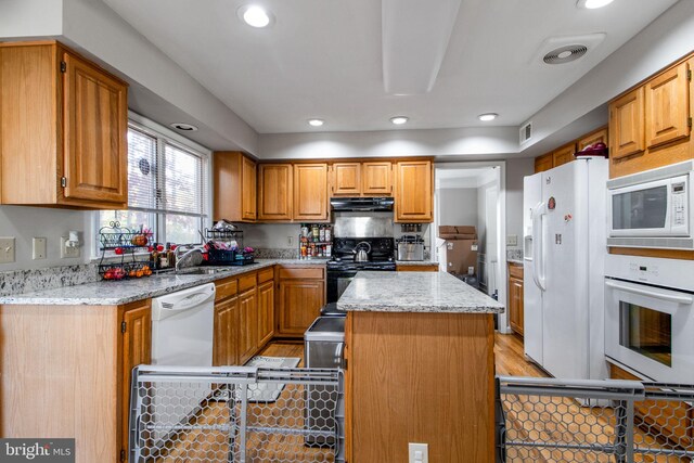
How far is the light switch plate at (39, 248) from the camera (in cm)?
174.4
